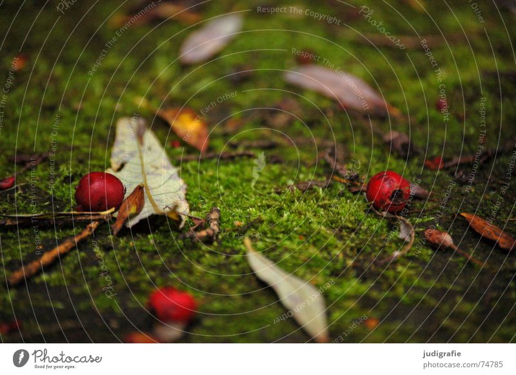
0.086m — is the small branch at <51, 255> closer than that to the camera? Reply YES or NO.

NO

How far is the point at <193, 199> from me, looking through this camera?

approx. 0.137m

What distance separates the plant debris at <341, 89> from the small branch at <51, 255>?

approx. 0.083m

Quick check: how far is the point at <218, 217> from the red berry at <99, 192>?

approx. 0.024m

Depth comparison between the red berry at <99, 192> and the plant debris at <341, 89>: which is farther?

the plant debris

